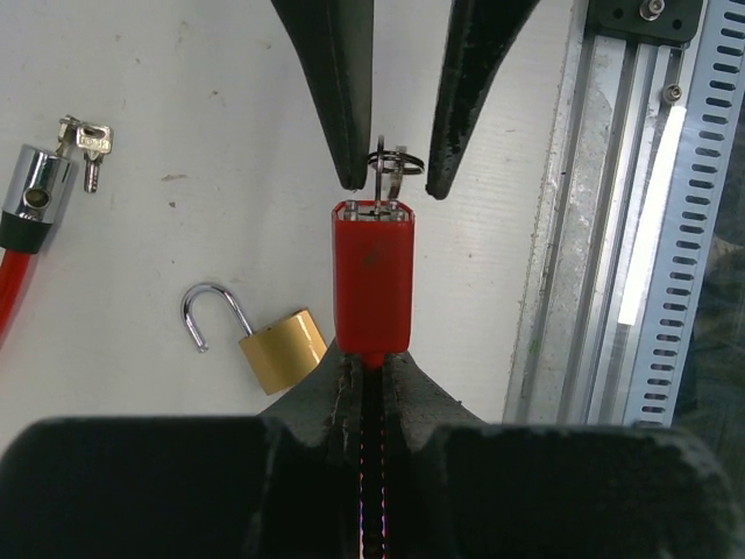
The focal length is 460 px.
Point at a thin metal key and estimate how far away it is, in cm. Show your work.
Pixel: (94, 139)
Edge pixels: (94, 125), (94, 192)
Size in pixels = 192 − 125 = 67 px
Physical size ≈ 4.0 cm
Depth = focal length × physical size ÷ size in pixels = 460 × 4.0 ÷ 67 = 27.5 cm
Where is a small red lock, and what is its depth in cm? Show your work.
Pixel: (374, 235)
Edge pixels: (373, 202), (373, 367)
Size in pixels = 367 − 202 = 165 px
Physical size ≈ 3.8 cm
Depth = focal length × physical size ÷ size in pixels = 460 × 3.8 ÷ 165 = 10.6 cm
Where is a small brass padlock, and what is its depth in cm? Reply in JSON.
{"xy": [283, 352], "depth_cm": 28.4}
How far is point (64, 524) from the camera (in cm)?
3.0
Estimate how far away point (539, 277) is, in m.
0.310
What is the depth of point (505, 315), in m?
0.308
